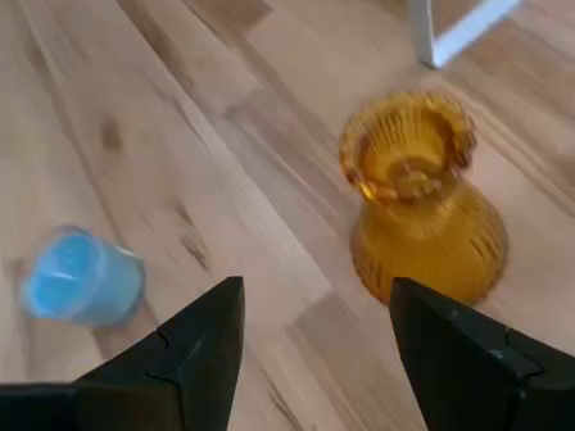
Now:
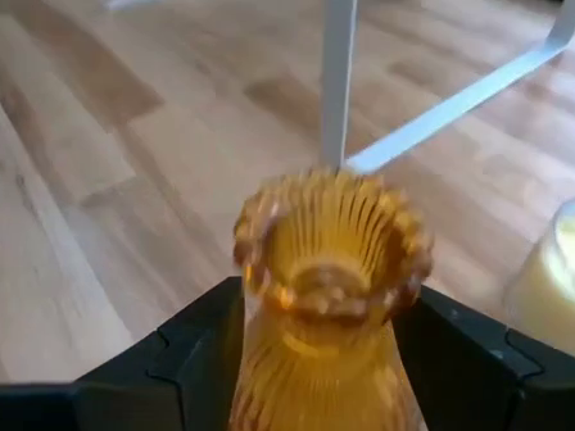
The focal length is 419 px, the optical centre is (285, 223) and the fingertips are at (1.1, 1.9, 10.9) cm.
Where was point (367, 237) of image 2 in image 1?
[428, 133]
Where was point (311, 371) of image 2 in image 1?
[408, 231]
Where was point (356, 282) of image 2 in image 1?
[430, 164]
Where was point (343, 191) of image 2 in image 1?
[402, 105]
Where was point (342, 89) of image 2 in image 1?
out of view
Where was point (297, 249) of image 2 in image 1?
[380, 153]
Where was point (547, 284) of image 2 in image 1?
out of view
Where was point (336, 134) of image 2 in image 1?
[422, 20]
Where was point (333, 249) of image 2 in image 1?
[406, 146]
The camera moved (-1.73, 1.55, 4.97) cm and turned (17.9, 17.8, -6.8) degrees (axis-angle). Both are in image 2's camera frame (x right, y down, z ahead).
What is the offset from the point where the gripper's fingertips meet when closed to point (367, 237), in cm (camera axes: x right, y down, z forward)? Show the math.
In image 1: (428, 133)
Lens distortion: small
Without the rotation = (428, 133) rotated by (-17.9, -17.8, 6.8) degrees = (292, 276)
Parallax in x = 292 - 367 = -75 px
Pixels from centre = 292 - 285 = 7 px
Depth = (focal length * move right - pixels from centre * move ahead) / parallax = (419 * (-1.73) - 7 * 4.97) / (-75) = (-724.87 - 34.79) / (-75) = -759.66 / (-75) = 10.1 cm
Right of the camera = (x - centre x) * depth / focal length = (367 - 285) * 10.1 / 419 = 2.0 cm
Down from the camera = (y - centre y) * depth / focal length = (237 - 223) * 10.1 / 419 = 0.3 cm
Offset = (right, down, depth) - fingertips = (2.0, 0.3, 10.1) - (1.1, 1.9, 10.9) = (0.9, -1.6, -0.8) cm
Would the fingertips close on that exact spot? maybe
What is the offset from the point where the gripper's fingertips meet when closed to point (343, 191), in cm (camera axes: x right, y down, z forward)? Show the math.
In image 1: (402, 105)
Lens distortion: small
Without the rotation = (402, 105) rotated by (-17.9, -17.8, 6.8) degrees = (271, 247)
Parallax in x = 271 - 343 = -72 px
Pixels from centre = 271 - 285 = -14 px
Depth = (focal length * move right - pixels from centre * move ahead) / parallax = (419 * (-1.73) - (-14) * 4.97) / (-72) = (-724.87 - (-69.58)) / (-72) = -655.29 / (-72) = 9.1 cm
Right of the camera = (x - centre x) * depth / focal length = (343 - 285) * 9.1 / 419 = 1.3 cm
Down from the camera = (y - centre y) * depth / focal length = (191 - 223) * 9.1 / 419 = -0.7 cm
Offset = (right, down, depth) - fingertips = (1.3, -0.7, 9.1) - (1.1, 1.9, 10.9) = (0.2, -2.6, -1.8) cm
Would the fingertips close on that exact spot? no
